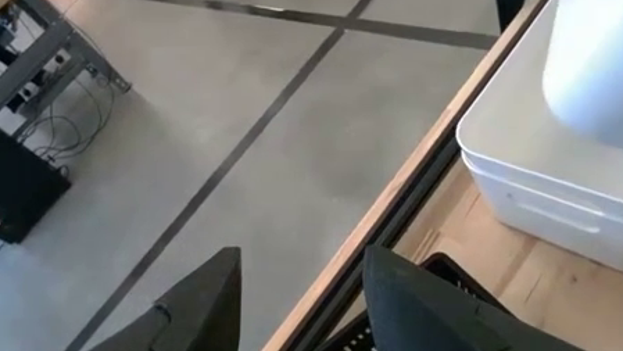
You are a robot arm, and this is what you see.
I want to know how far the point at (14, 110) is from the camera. 2.80 m
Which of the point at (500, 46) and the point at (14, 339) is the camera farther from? The point at (14, 339)
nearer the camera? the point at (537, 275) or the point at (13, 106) The point at (537, 275)
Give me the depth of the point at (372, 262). 0.10 m
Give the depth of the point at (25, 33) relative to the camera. 2.87 m
